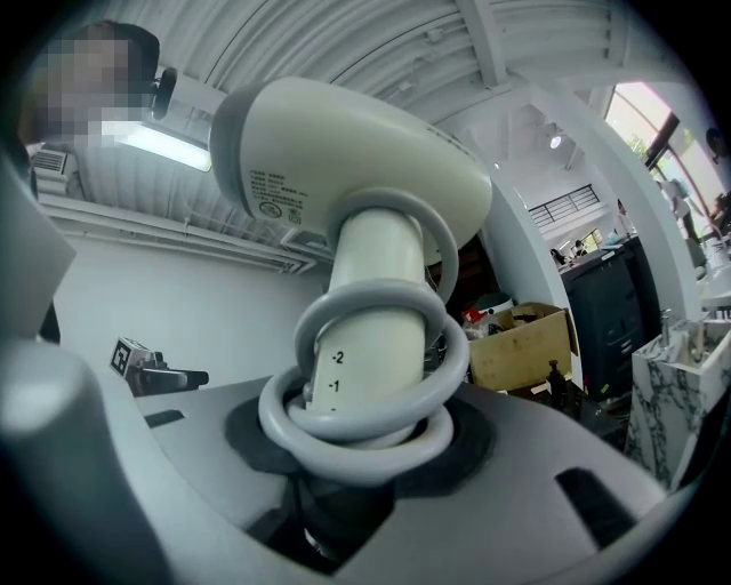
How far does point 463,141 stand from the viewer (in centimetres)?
103.0

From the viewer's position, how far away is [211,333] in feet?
4.94

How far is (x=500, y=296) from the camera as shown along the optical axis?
55.72 inches

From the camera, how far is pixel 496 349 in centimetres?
68.5

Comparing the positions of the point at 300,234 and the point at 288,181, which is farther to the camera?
the point at 300,234

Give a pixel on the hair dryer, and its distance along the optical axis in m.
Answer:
[353,170], 0.072 m

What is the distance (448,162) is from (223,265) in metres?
2.55

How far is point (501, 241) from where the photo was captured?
1.26m

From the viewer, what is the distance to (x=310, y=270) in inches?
121.90

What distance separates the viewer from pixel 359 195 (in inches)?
3.02

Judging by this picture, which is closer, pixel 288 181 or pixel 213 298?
pixel 288 181

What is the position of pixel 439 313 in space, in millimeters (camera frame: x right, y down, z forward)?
(30, 10, 63)

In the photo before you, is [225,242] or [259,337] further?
[259,337]

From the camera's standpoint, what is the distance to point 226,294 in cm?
178.6

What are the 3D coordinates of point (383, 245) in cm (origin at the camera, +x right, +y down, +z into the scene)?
(0.9, -1.8, 7.3)

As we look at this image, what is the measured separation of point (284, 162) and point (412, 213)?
2.63 inches

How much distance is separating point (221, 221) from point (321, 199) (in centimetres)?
242.9

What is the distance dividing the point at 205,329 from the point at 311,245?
166.3cm
